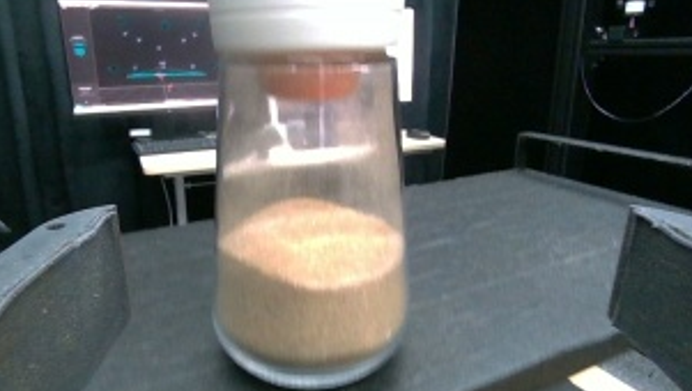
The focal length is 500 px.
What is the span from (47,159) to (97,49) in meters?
0.88

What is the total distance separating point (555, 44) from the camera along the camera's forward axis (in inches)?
53.86

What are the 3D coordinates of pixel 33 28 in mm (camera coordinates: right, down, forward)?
(-1467, -782, 2246)

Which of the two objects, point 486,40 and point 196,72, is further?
point 196,72

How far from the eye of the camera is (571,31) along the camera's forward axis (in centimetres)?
130.8

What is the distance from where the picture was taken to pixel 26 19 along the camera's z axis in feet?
7.33

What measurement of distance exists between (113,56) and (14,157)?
95.0cm

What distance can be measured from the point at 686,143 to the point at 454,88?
62.0 cm

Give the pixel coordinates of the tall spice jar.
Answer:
[309,150]

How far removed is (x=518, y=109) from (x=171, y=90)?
4.023 feet

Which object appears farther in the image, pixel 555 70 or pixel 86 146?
pixel 86 146

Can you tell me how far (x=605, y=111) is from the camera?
132.8cm

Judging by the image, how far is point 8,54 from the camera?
218.2cm

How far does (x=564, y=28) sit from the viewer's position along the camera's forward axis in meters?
1.32

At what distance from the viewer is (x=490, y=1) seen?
142.7 cm

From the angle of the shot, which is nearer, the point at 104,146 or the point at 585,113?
the point at 585,113

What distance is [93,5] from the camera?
1.70 meters

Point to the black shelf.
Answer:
(509, 254)

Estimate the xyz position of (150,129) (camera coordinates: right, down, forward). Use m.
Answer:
(-0.801, -0.268, 1.999)
